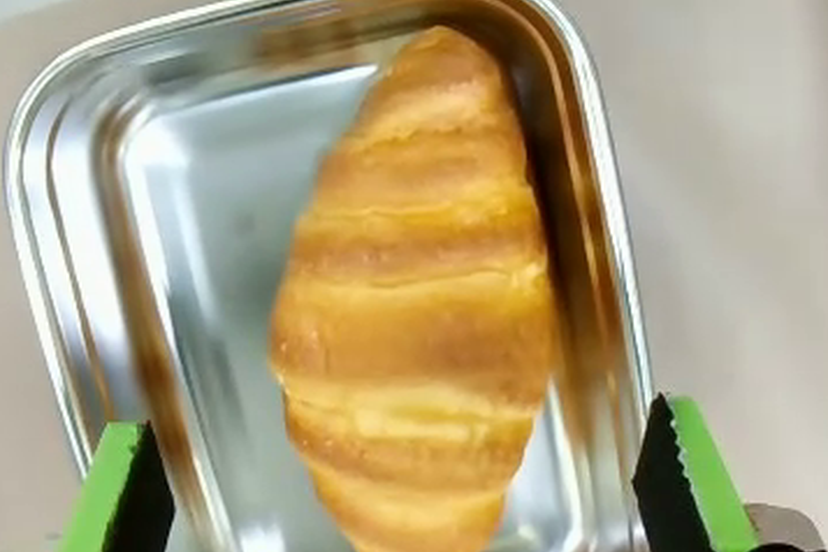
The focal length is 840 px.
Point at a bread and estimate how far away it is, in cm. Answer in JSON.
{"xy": [418, 316], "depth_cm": 18.2}
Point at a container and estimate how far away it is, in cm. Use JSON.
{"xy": [56, 184], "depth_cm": 18.6}
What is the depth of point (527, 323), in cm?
18.4
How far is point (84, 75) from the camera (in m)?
0.18
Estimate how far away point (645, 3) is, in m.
0.22
